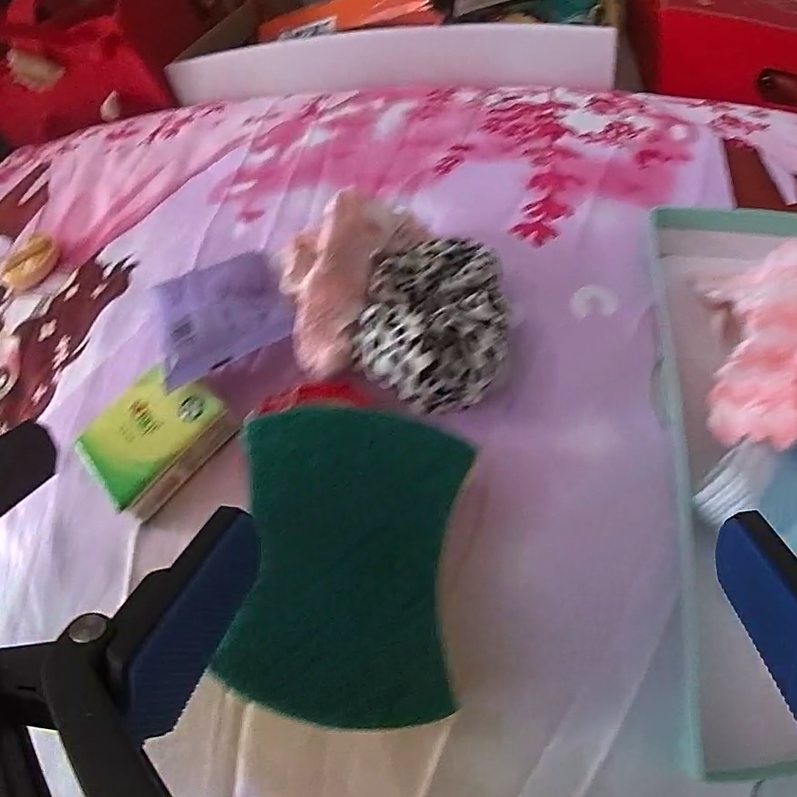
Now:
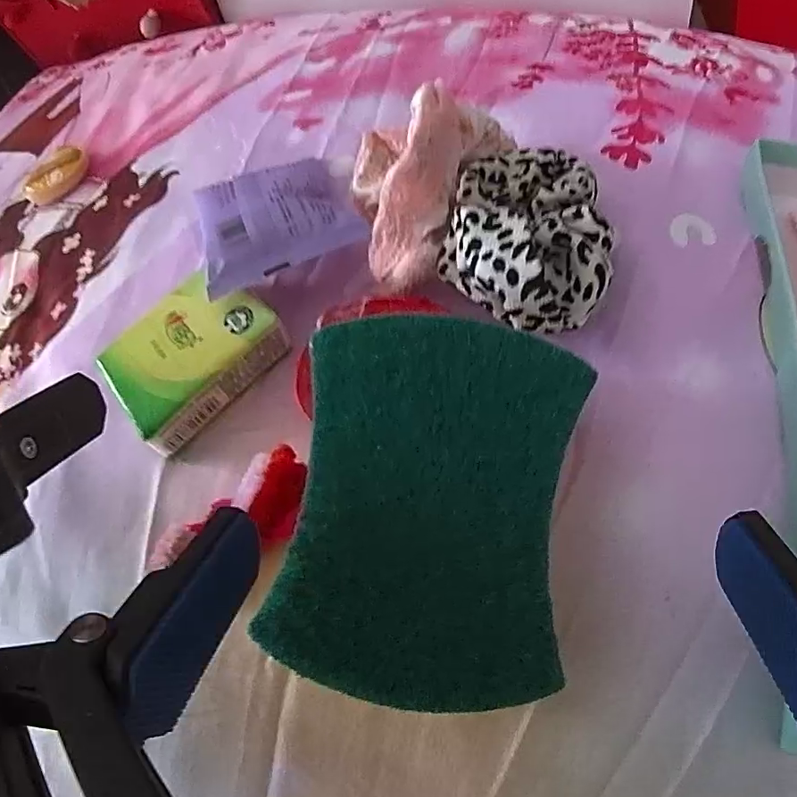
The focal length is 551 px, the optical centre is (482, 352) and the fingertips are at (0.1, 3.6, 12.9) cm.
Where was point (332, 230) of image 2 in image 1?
[267, 327]
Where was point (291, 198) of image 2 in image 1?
[231, 298]
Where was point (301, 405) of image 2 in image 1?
[243, 481]
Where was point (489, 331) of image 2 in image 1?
[383, 420]
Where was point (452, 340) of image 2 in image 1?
[353, 429]
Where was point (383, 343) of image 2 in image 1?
[298, 433]
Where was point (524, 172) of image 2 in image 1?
[429, 265]
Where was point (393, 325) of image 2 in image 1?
[306, 417]
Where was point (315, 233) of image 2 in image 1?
[252, 330]
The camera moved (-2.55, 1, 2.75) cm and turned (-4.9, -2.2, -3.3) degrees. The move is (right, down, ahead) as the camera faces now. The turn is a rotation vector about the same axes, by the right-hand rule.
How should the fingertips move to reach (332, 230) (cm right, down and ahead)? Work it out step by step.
In image 1: (267, 327)
Lens distortion: too large to triangulate
Estimated depth ≈ 18.5 cm
Right of the camera ≈ -5.3 cm
Down from the camera ≈ -4.3 cm
From the fingertips = (right, down, depth) − fingertips = (-5.3, -4.3, 18.5) − (0.1, 3.6, 12.9) = (-5.4, -7.9, 5.6) cm
Between the fingers? no
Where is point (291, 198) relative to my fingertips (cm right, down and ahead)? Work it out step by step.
In image 1: (231, 298)
Lens distortion: too large to triangulate
Estimated depth ≈ 18.6 cm
Right of the camera ≈ -7.0 cm
Down from the camera ≈ -5.6 cm
From the fingertips = (right, down, depth) − fingertips = (-7.0, -5.6, 18.6) − (0.1, 3.6, 12.9) = (-7.1, -9.2, 5.7) cm
Between the fingers? no
